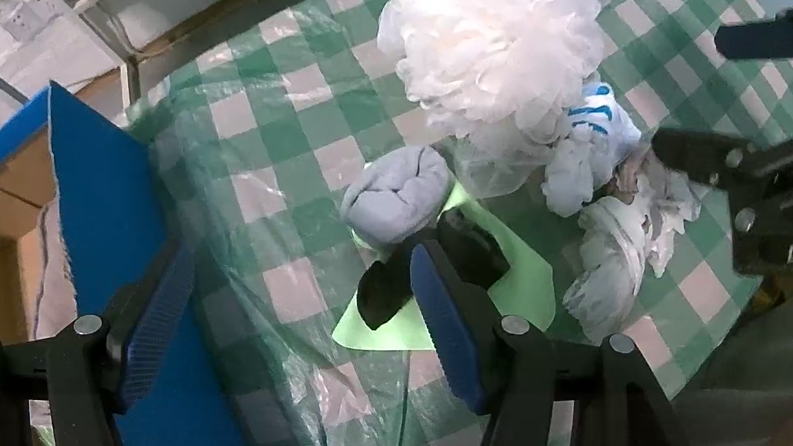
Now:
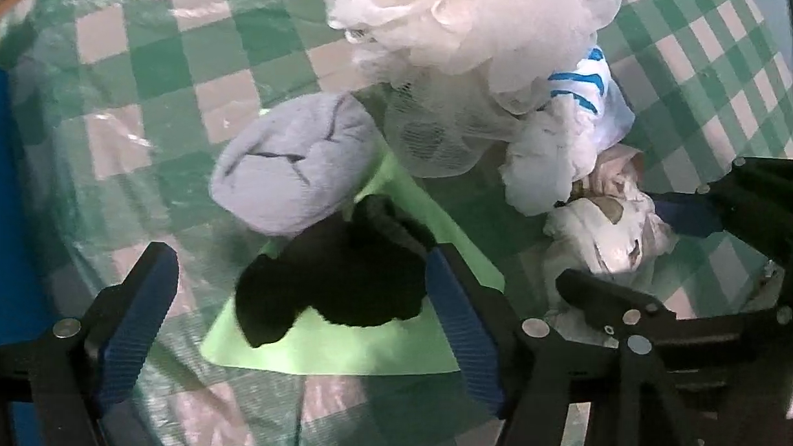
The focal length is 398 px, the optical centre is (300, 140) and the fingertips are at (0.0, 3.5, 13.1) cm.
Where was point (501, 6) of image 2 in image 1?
[517, 73]
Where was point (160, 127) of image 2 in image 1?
[290, 181]
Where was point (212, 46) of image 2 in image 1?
[322, 121]
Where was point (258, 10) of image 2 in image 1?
[353, 91]
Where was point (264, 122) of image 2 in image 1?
[372, 169]
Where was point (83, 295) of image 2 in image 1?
[238, 307]
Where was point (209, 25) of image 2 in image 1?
[318, 105]
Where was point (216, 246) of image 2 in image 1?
[340, 263]
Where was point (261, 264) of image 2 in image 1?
[375, 269]
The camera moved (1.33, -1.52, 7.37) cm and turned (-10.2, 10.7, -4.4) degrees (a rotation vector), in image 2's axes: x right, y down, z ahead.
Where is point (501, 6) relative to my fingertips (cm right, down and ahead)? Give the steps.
Same point in image 1: (517, 73)
Lens distortion: too large to triangulate
Estimated depth ≈ 11.3 cm
Right of the camera ≈ 6.6 cm
Down from the camera ≈ -4.4 cm
Offset = (right, down, depth) − fingertips = (6.6, -4.4, 11.3) − (0.0, 3.5, 13.1) = (6.6, -7.9, -1.8) cm
Would the fingertips close on that exact spot? no
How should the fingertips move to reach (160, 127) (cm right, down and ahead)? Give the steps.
Same point in image 1: (290, 181)
Lens distortion: too large to triangulate
Estimated depth ≈ 18.8 cm
Right of the camera ≈ -6.9 cm
Down from the camera ≈ -0.6 cm
Offset = (right, down, depth) − fingertips = (-6.9, -0.6, 18.8) − (0.0, 3.5, 13.1) = (-6.9, -4.1, 5.7) cm
Would the fingertips close on that exact spot? no
